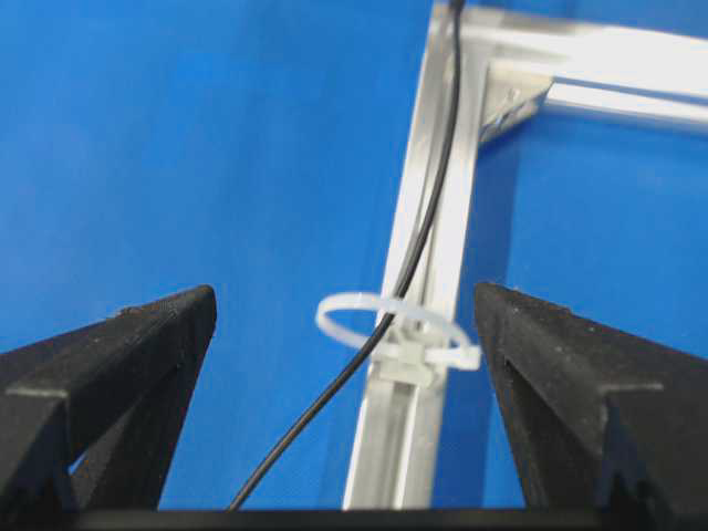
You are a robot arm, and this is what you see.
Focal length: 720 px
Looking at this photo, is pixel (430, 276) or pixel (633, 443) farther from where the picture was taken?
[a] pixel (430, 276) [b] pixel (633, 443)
[a] pixel (430, 276)
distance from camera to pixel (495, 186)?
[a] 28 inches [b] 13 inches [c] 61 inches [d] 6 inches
[b] 13 inches
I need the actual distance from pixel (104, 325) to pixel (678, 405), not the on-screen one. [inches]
3 inches
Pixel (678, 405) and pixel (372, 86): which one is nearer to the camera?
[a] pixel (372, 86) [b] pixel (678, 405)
[b] pixel (678, 405)
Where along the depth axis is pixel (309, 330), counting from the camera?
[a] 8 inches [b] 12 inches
[b] 12 inches
